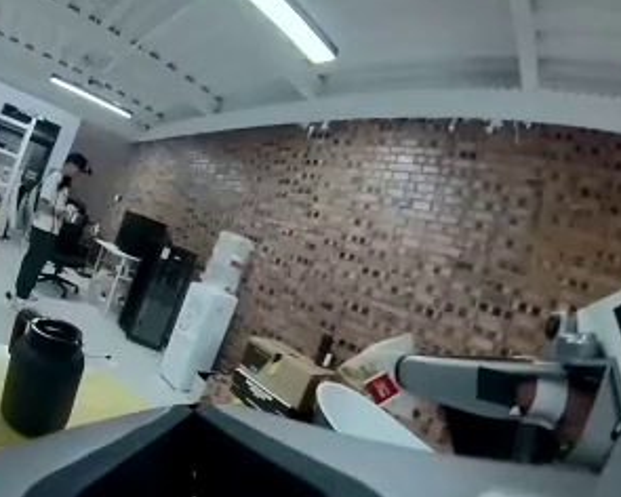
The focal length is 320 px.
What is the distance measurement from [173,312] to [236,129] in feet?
6.639

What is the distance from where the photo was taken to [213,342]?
2.297m

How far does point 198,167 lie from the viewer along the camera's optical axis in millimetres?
3413

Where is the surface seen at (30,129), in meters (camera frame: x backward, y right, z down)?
(-2.896, -3.453, -1.636)

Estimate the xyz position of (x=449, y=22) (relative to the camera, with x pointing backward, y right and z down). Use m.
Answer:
(-1.846, 0.962, -1.398)

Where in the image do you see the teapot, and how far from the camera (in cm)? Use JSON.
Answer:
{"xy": [41, 373], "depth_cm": 35.8}

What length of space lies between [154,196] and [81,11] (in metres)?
2.358

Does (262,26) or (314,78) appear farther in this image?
(314,78)

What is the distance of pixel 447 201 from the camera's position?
2008mm

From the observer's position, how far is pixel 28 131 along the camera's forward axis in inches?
113.19

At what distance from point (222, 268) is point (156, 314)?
1.023 metres

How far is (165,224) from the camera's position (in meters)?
3.466

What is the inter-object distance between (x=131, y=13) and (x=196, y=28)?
2.114 feet

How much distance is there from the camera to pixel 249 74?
9.965ft

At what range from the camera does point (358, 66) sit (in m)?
2.527

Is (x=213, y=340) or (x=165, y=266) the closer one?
(x=213, y=340)

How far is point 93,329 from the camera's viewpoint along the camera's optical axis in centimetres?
245.3

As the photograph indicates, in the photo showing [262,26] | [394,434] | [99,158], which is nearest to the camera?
[394,434]
